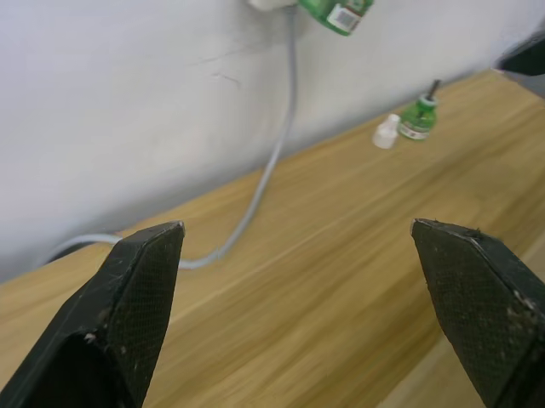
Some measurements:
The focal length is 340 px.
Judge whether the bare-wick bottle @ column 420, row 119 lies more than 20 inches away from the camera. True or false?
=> false
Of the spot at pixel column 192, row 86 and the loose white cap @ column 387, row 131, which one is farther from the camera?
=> the loose white cap @ column 387, row 131
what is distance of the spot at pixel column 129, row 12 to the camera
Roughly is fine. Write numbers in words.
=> eight inches
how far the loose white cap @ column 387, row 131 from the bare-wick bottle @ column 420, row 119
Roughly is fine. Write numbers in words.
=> two inches
